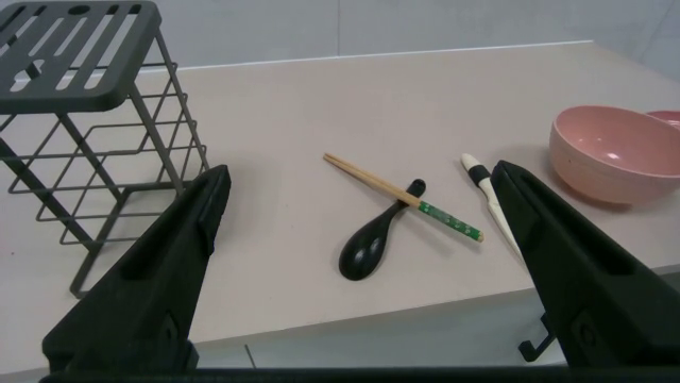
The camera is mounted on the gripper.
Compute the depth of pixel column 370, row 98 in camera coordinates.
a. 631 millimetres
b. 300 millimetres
a
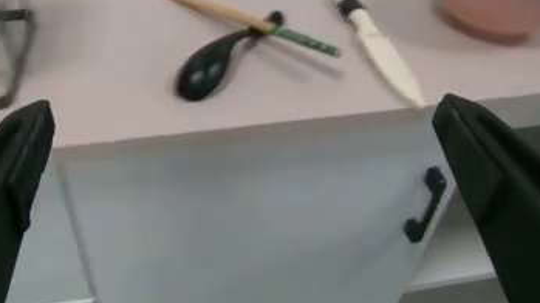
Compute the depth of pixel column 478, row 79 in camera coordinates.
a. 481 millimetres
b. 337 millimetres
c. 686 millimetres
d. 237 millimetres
a
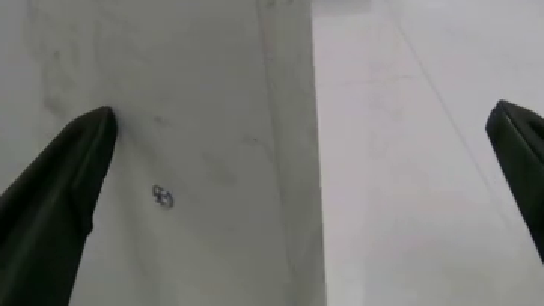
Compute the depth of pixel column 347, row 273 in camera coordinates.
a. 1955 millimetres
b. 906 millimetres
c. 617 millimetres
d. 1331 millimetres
b
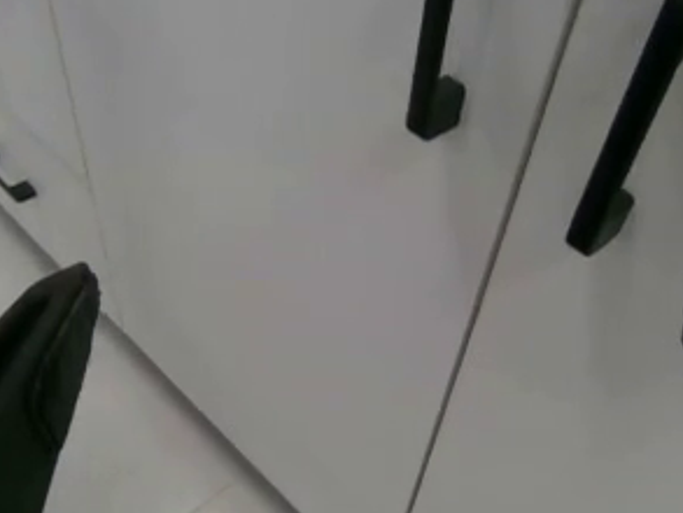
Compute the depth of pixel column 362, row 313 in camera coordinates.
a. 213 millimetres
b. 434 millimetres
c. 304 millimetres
b
